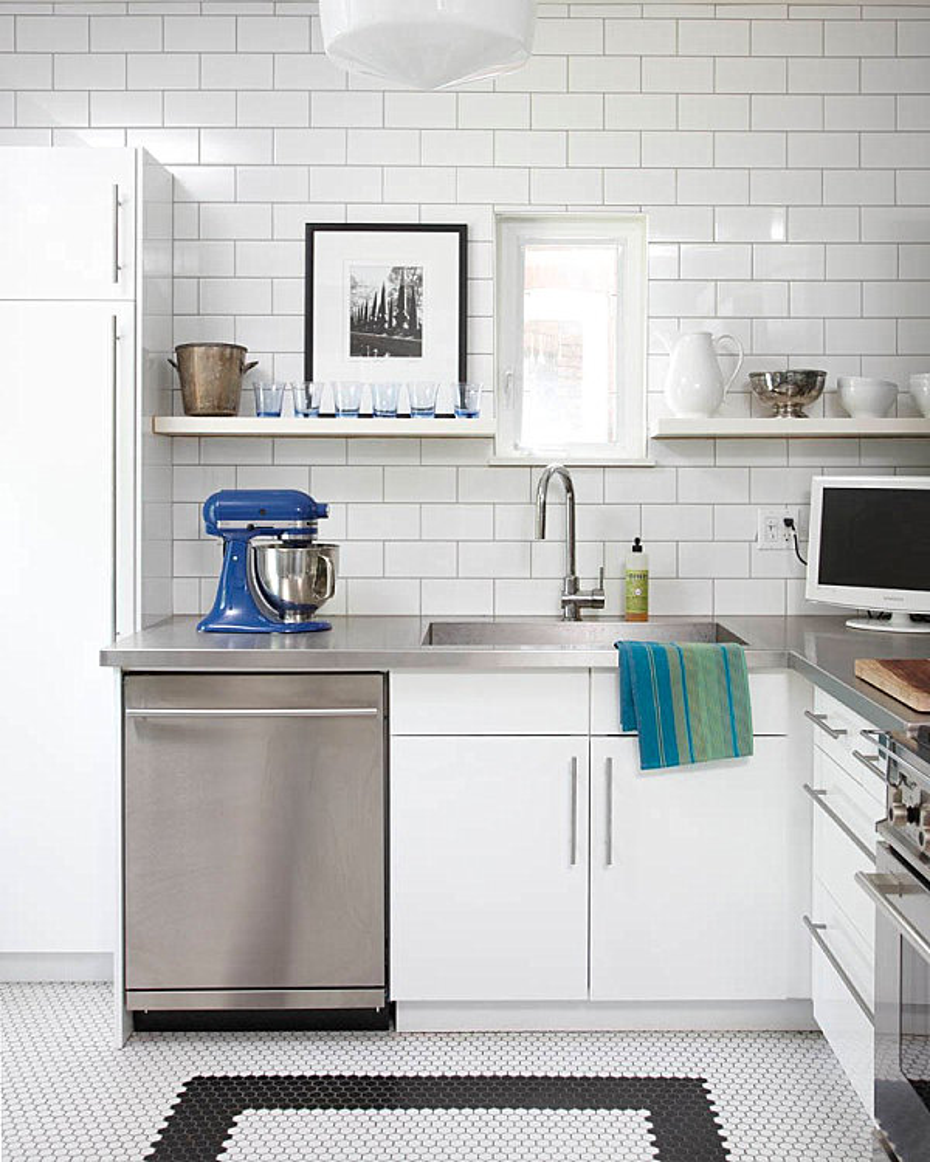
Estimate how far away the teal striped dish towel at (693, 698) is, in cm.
252.9
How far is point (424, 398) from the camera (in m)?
3.080
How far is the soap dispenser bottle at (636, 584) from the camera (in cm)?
317.8
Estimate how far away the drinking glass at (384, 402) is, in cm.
311.5
